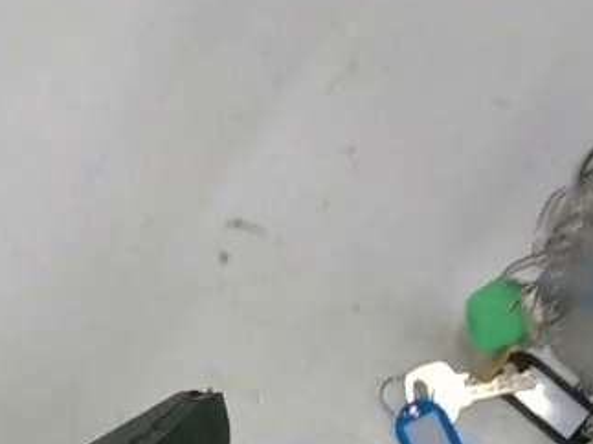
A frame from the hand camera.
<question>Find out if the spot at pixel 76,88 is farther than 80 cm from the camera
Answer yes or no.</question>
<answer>No.</answer>
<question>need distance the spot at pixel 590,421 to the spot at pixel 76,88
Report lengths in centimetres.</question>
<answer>Around 26.5 cm.</answer>
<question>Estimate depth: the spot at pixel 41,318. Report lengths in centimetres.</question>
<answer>Around 34.6 cm.</answer>
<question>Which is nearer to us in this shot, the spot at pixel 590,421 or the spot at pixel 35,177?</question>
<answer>The spot at pixel 590,421.</answer>
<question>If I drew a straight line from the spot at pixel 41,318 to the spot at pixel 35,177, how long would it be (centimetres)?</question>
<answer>Around 6.3 cm.</answer>
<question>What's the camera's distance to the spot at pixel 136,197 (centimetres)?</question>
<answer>Around 36.0 cm.</answer>
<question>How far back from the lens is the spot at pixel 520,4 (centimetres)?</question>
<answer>Around 37.4 cm.</answer>
